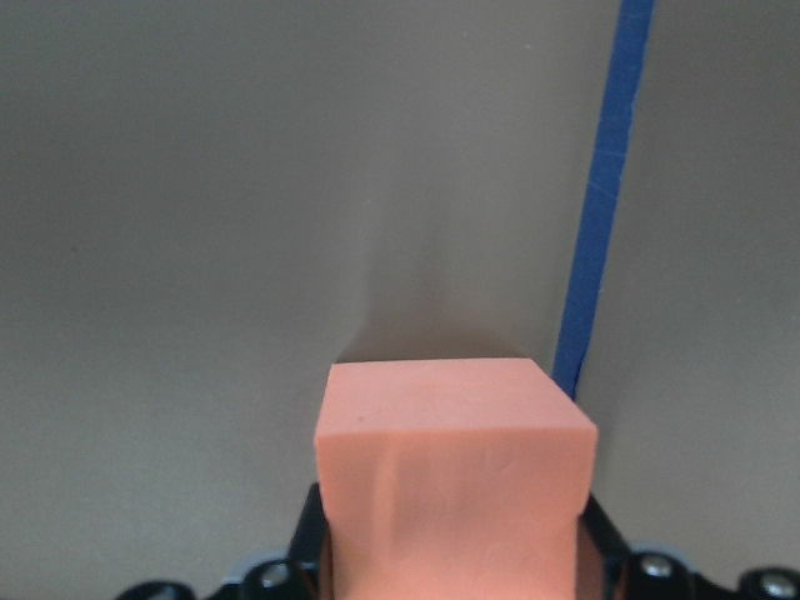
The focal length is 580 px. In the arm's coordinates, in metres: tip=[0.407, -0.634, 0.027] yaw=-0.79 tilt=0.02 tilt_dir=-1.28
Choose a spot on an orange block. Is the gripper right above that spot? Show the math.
Orange block: pixel (454, 463)
Going straight down, the gripper lands at: (445, 510)
Error right in the picture ≈ 0.000 m
Error up in the picture ≈ 0.025 m
Picture right, in the arm's axes = (cos(yaw), sin(yaw)) = (cos(-0.79), sin(-0.79)) = (0.704, -0.710)
Picture up, in the arm's axes = (-sin(yaw), cos(yaw)) = (0.710, 0.704)
Move = error right × picture right + error up × picture up = 0.000 × (0.704, -0.710) + 0.025 × (0.710, 0.704) = (0.018, 0.018) m
Goal = tip + move = (0.407, -0.634) + (0.018, 0.018) = (0.425, -0.616) m
Length of the move = √(0.018² + 0.018²) = 0.025 m
Lined up (within 0.02 m)? 0.025 ≥ 0.02, so no
